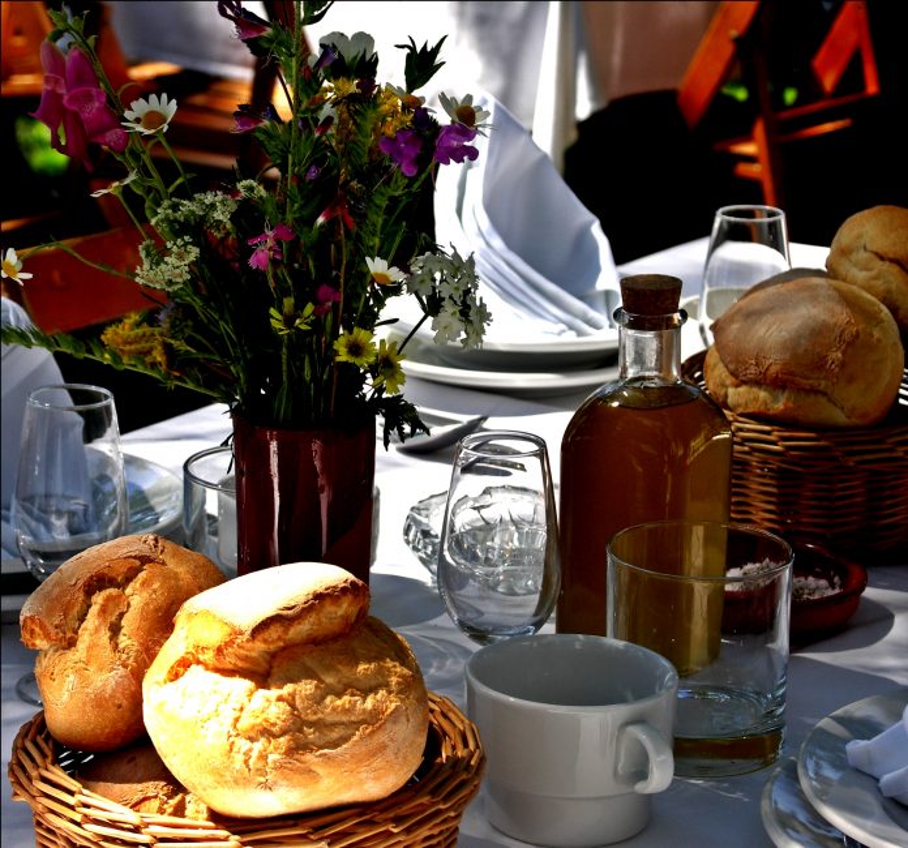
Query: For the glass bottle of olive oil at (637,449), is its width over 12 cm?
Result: no
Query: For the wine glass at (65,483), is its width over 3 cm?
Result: yes
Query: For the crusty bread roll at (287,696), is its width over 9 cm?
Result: yes
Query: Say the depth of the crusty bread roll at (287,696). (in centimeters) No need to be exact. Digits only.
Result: 93
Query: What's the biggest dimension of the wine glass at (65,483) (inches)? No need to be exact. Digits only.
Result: 7
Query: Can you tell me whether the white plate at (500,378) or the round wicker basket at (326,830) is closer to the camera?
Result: round wicker basket
